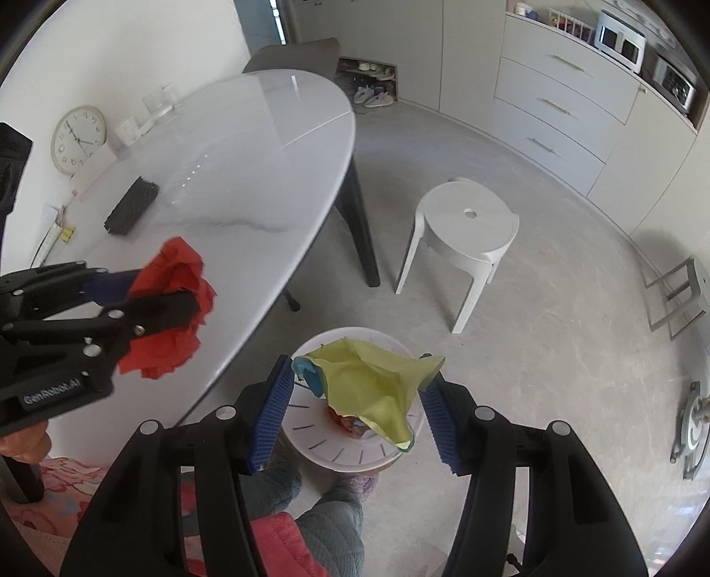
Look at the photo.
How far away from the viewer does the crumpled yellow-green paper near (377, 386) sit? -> 3.5 inches, roughly.
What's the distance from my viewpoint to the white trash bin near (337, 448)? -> Its depth is about 18.8 inches.
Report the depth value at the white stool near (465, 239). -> Approximately 25.3 inches.
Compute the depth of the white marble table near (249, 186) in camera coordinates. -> Close to 13.8 inches.
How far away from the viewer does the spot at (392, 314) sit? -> Around 40.7 inches.
